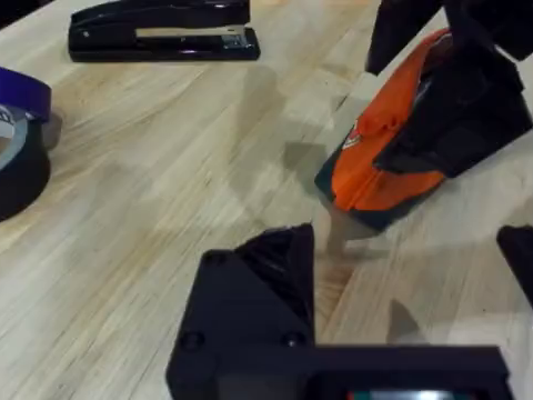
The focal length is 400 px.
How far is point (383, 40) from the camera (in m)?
0.306
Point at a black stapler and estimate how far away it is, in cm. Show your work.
Pixel: (139, 29)
Endpoints: (69, 31), (253, 31)
Size in the image = 253 - 69 = 184 px
Actual size ≈ 17.8 cm
Distance from the camera = focal length · actual size / size in the image = 400 · 17.8 / 184 = 38.7 cm
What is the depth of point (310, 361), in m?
0.092
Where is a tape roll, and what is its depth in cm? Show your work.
Pixel: (6, 98)
Endpoints: (7, 70), (7, 218)
Size in the image = 218 - 70 = 148 px
Actual size ≈ 10.4 cm
Distance from the camera = focal length · actual size / size in the image = 400 · 10.4 / 148 = 28.1 cm
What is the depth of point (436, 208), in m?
0.389
